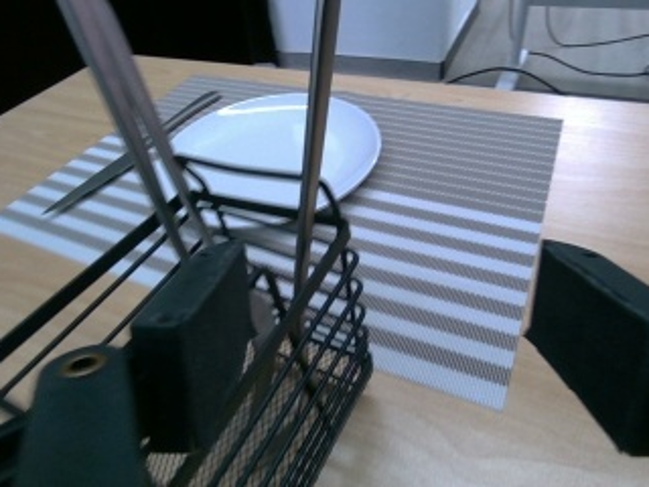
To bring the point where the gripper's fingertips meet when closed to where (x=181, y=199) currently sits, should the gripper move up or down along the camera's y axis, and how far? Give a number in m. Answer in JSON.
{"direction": "up", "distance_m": 0.026}

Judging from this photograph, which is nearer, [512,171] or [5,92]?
[512,171]

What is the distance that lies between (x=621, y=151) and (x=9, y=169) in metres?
0.591

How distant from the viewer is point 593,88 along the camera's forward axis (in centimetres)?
161.9

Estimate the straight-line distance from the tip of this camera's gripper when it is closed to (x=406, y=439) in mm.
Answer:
147

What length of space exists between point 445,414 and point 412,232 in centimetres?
13.8

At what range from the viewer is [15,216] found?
41.0 cm

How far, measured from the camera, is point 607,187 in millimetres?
330

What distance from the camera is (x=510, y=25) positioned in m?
2.119

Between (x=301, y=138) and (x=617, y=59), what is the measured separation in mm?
1938

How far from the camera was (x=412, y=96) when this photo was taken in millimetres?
470

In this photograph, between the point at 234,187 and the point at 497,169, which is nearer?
the point at 497,169

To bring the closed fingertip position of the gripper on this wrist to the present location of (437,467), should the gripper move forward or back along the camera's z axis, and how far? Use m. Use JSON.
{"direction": "forward", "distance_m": 0.100}

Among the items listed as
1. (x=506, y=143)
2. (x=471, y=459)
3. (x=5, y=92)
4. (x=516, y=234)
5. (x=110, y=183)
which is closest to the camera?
(x=471, y=459)

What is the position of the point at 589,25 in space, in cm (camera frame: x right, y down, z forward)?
(126.2, -104.0, 201.0)

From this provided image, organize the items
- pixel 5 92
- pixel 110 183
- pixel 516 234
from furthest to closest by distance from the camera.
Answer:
pixel 5 92 > pixel 110 183 > pixel 516 234

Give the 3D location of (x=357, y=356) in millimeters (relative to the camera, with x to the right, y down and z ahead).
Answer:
(17, 56, 219)

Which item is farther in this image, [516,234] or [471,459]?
[516,234]

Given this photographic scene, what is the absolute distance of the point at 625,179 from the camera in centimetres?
33.5

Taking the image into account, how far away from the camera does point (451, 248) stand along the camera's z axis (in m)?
0.309

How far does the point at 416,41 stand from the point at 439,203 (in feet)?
5.426

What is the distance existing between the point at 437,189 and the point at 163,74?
0.434 meters

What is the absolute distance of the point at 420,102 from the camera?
0.458 metres

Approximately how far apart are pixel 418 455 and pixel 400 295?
10.1 cm

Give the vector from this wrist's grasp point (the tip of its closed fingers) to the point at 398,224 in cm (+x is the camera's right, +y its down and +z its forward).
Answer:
(4.1, -2.3, 22.3)

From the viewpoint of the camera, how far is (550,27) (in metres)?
2.053

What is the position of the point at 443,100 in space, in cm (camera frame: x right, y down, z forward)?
(12.6, -15.1, 45.6)
